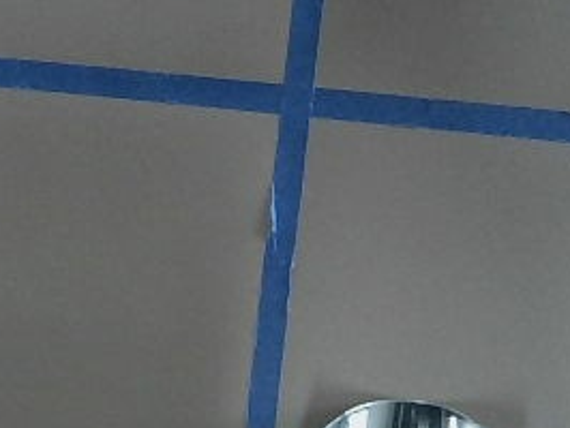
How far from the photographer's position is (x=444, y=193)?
1.066 ft

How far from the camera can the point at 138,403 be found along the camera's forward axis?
0.334 metres

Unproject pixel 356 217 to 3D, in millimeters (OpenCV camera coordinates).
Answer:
(24, 1, 327)

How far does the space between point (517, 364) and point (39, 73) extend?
18.6cm

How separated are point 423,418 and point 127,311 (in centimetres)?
10.4

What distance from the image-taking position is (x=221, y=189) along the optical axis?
0.331m

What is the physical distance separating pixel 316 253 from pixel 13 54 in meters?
0.123

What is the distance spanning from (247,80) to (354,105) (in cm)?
3.7

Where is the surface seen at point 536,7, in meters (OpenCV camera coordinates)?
(0.082, -0.067, 0.322)

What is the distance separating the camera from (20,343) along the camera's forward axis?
337 mm

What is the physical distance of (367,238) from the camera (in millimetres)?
327

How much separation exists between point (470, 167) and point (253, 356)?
95 mm

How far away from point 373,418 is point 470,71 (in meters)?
0.117

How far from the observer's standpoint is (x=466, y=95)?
0.324 meters

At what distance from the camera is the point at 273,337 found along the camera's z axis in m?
0.330

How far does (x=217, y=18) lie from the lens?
1.082 ft

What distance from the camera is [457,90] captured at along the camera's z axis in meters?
0.324

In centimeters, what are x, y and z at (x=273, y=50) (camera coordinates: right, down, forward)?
(-0.4, -5.4, 32.9)
